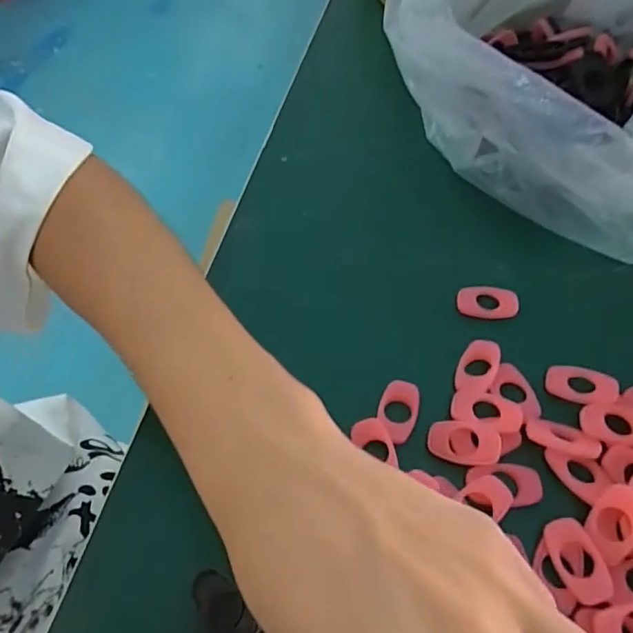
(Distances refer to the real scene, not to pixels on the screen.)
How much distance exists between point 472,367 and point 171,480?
157 millimetres

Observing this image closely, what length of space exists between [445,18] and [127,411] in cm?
37.8

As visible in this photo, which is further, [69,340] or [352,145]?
[69,340]

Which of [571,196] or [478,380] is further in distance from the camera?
[571,196]

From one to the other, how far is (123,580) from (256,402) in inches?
4.68

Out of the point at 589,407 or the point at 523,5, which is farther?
the point at 523,5

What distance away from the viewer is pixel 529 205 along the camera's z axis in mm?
338

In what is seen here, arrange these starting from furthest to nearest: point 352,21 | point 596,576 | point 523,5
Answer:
point 352,21
point 523,5
point 596,576

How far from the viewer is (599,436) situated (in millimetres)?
255

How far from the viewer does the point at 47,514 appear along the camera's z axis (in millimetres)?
370

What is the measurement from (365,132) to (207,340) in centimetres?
26.0

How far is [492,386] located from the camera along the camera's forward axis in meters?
0.270

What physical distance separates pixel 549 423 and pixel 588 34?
26.3cm

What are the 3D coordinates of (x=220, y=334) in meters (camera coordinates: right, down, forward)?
(-0.035, 0.007, 0.203)

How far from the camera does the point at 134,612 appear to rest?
0.235m

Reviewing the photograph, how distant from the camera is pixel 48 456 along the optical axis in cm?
34.4

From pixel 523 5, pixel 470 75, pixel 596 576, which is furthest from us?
pixel 523 5

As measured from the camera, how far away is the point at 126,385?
466 millimetres

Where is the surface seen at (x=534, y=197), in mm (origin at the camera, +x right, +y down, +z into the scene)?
(129, -70, 326)

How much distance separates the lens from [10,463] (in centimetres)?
32.0

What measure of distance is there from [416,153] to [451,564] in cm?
31.6

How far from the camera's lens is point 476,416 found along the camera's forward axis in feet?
0.859

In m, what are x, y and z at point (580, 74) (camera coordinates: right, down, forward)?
(0.163, -0.150, 0.342)
